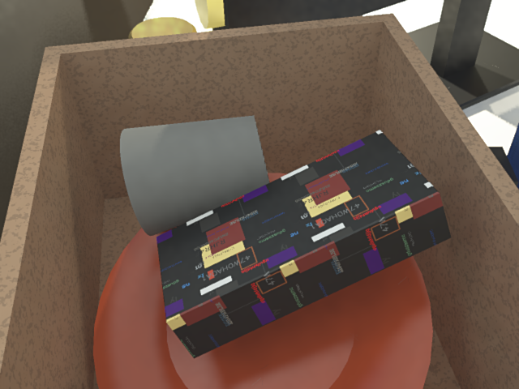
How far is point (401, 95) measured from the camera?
46.8cm

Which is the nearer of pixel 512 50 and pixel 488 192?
pixel 488 192

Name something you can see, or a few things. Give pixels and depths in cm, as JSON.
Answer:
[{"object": "cup", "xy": [190, 168], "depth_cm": 37.7}]

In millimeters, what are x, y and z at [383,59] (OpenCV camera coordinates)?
(109, -119, 502)

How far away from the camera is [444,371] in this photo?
1.425ft

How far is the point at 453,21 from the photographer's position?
66.2 centimetres

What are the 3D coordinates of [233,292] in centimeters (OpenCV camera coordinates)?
(-1.5, 5.7, 32.6)

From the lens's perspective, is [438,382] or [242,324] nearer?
[242,324]

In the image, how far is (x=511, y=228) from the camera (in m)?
0.32

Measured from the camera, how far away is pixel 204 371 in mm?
388

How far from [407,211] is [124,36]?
45.41 inches

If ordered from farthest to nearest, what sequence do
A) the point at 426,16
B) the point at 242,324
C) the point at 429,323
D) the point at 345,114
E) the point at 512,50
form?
the point at 426,16 > the point at 512,50 > the point at 345,114 > the point at 429,323 > the point at 242,324

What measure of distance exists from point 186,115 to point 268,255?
9.09 inches

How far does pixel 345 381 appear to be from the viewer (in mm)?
372

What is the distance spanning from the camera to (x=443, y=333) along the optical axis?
44.2 cm

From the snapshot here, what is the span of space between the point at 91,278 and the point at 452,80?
1.626ft

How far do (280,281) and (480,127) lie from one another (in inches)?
16.75

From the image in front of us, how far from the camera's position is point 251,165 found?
0.38 metres
